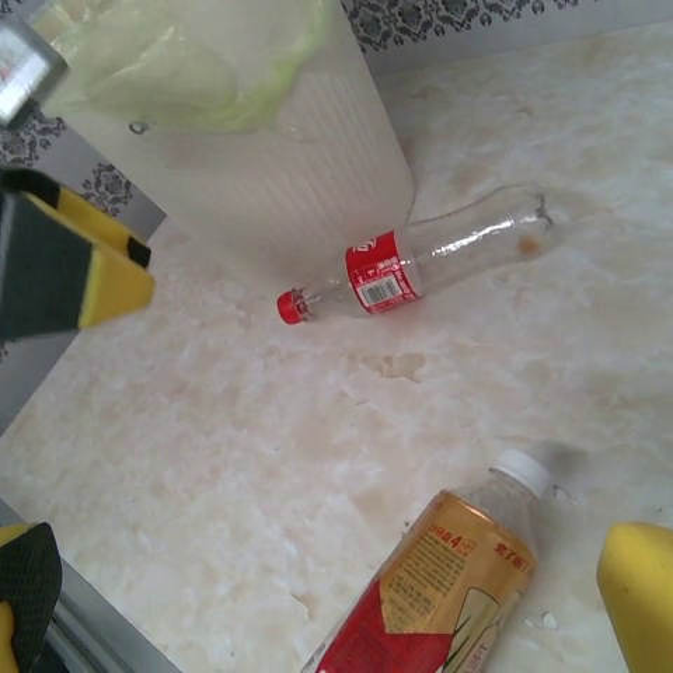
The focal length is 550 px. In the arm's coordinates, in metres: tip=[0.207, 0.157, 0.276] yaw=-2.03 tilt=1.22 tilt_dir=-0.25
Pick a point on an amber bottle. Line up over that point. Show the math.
Amber bottle: pixel (450, 590)
Spot straight below the gripper: below the picture
Offset right in the picture: about -0.041 m
Offset up in the picture: about 0.051 m
Picture right, in the arm's axes = (cos(yaw), sin(yaw)) = (cos(-2.03), sin(-2.03)) = (-0.443, -0.896)
Picture up, in the arm's axes = (-sin(yaw), cos(yaw)) = (0.896, -0.443)
Move = offset right * picture right + offset up * picture up = -0.041 * (-0.443, -0.896) + 0.051 * (0.896, -0.443) = (0.064, 0.014) m
Goal = tip + move = (0.207, 0.157) + (0.064, 0.014) = (0.271, 0.171) m
Distance to move = sqrt(0.064^2 + 0.014^2) = 0.066 m
Already lined up (within 0.02 m)? 0.066 >= 0.02, so no
